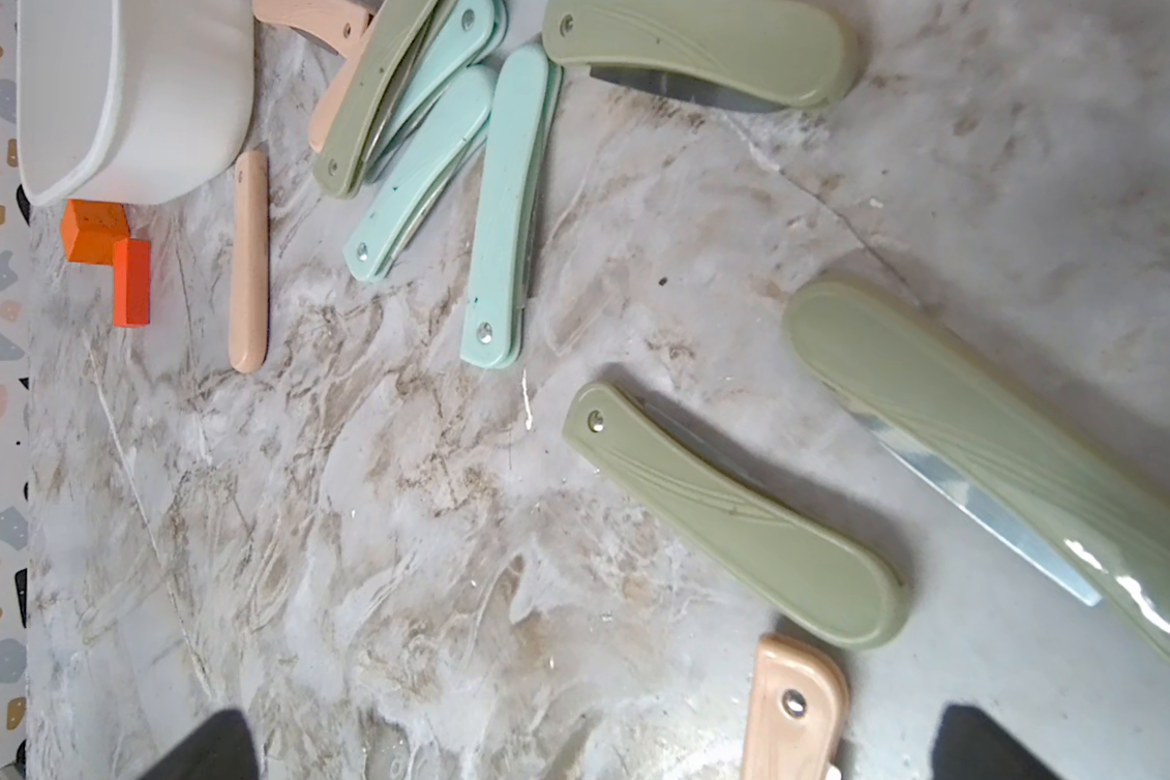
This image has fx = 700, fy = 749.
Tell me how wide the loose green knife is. 2 centimetres
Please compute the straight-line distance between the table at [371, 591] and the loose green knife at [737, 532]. 17 centimetres
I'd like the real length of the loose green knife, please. 10 centimetres
